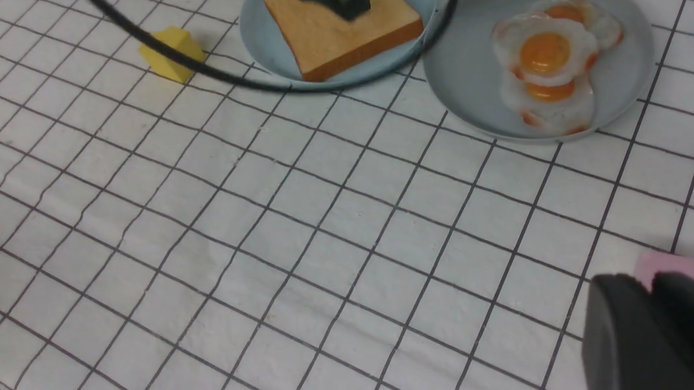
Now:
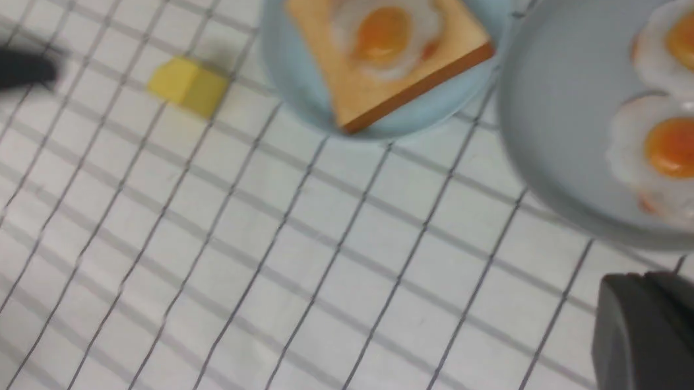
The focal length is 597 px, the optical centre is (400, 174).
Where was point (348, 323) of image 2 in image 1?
[298, 221]
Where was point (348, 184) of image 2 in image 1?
[303, 123]
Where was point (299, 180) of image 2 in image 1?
[262, 121]
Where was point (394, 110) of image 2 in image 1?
[344, 70]
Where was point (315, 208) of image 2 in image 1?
[273, 140]
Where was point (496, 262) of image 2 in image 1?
[421, 167]
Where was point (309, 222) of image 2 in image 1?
[267, 151]
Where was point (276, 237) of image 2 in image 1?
[237, 163]
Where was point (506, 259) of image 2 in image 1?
[429, 164]
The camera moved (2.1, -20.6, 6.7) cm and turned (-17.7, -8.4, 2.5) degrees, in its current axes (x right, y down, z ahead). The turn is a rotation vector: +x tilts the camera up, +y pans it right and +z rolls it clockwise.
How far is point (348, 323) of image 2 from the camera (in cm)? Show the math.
Same point in image 1: (298, 221)
Lens distortion: small
With the camera's turn undone = (298, 221) rotated by (17.7, 8.4, -2.5) degrees = (384, 37)
Disparity in y = 37 - 323 = -286 px
Pixels from centre = 37 - 174 = -137 px
Depth = (focal length * move down - pixels from centre * move ahead) / disparity = (597 * (-20.6) - (-137) * 6.7) / (-286) = (-12298.2 - (-917.9)) / (-286) = -11380.3 / (-286) = 39.8 cm
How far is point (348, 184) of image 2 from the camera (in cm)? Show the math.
Same point in image 1: (303, 123)
Lens distortion: small
With the camera's turn undone = (303, 123) rotated by (17.7, 8.4, -2.5) degrees = (382, -70)
Disparity in y = -70 - 184 = -254 px
Pixels from centre = -70 - 174 = -244 px
Depth = (focal length * move down - pixels from centre * move ahead) / disparity = (597 * (-20.6) - (-244) * 6.7) / (-254) = (-12298.2 - (-1634.8)) / (-254) = -10663.4 / (-254) = 42.0 cm
